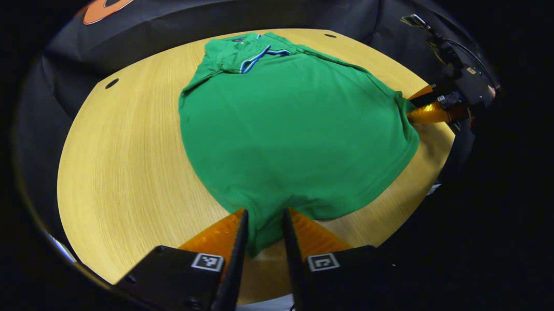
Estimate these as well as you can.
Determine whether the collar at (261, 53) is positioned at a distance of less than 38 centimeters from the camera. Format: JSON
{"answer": true}
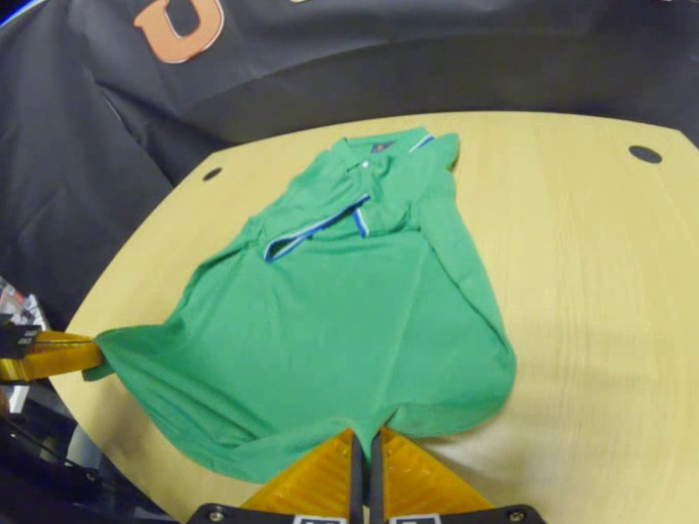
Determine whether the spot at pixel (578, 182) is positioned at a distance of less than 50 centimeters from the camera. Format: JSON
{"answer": true}
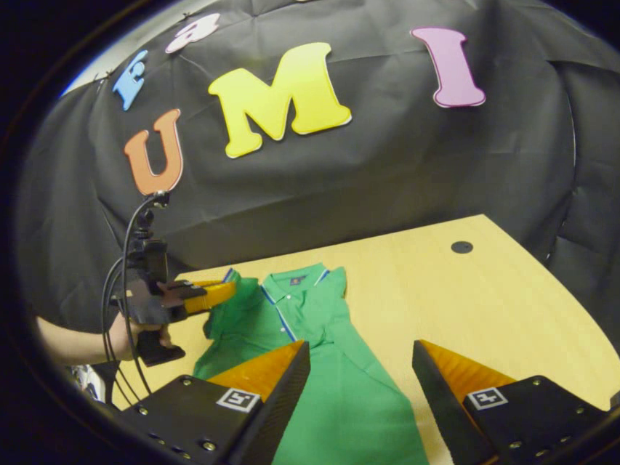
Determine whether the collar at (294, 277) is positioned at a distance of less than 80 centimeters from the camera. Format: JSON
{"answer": true}
